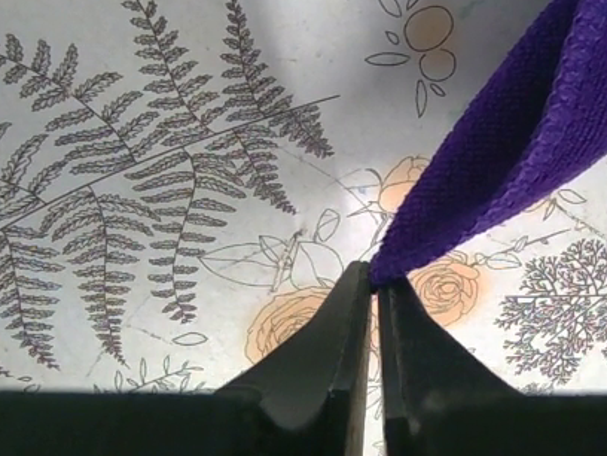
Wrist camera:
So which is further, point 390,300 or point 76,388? point 76,388
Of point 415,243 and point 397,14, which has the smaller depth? point 415,243
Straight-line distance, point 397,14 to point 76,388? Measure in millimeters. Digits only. 142
